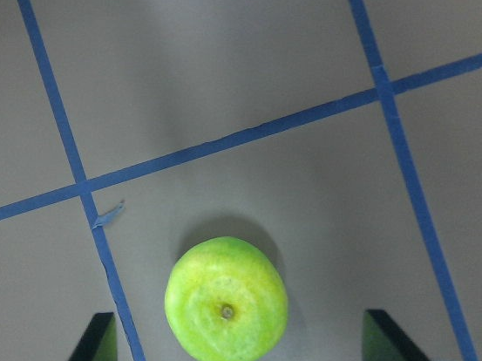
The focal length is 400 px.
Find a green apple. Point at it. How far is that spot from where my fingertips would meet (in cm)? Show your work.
Where the fingertips would meet: pixel (236, 320), depth ≈ 16.0 cm
Green apple: pixel (225, 297), depth ≈ 24.3 cm
Forward = object depth − fingertip depth = 24.3 − 16.0 = 8.3 cm
Right of the fingertips ≈ -0.1 cm
Down from the fingertips ≈ 1.6 cm
Total distance = √(forward² + right² + down²) = √(8.3² + (-0.1)² + 1.6²) = 8.5 cm
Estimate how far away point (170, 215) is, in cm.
30.6
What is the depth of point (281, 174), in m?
0.295
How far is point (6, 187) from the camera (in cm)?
31.7
